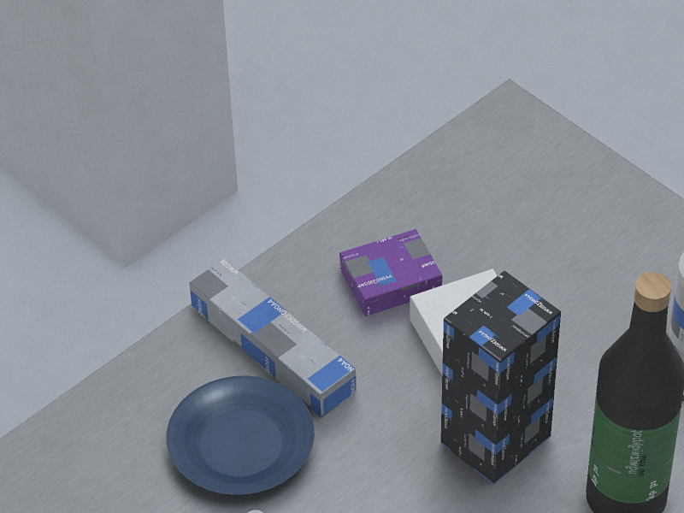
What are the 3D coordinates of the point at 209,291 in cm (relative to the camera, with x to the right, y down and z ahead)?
(-13.1, 3.4, 225.5)

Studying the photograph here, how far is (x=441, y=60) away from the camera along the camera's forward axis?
386.2 centimetres

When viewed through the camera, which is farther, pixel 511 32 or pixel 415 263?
pixel 511 32

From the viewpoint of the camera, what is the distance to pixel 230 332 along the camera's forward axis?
225.2 cm

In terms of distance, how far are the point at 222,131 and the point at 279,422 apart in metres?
1.407

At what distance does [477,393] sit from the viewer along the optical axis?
81.30 inches

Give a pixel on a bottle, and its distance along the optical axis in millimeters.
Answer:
(637, 409), 1972 millimeters

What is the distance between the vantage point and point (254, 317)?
2232mm

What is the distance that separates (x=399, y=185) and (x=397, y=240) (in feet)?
0.350

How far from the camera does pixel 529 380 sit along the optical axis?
2069 millimetres

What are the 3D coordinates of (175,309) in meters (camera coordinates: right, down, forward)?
(-0.257, 0.081, 3.508)

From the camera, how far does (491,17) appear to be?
12.895ft

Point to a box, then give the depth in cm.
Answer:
(389, 271), 228.3 cm

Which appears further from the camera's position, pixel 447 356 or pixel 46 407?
pixel 46 407

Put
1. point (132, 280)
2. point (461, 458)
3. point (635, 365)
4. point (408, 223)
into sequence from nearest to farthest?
1. point (635, 365)
2. point (461, 458)
3. point (408, 223)
4. point (132, 280)

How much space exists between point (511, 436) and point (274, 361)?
25.2 centimetres

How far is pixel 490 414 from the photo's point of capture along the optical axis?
2068mm

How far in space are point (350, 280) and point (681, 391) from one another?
43.2 centimetres

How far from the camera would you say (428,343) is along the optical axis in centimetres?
223.7
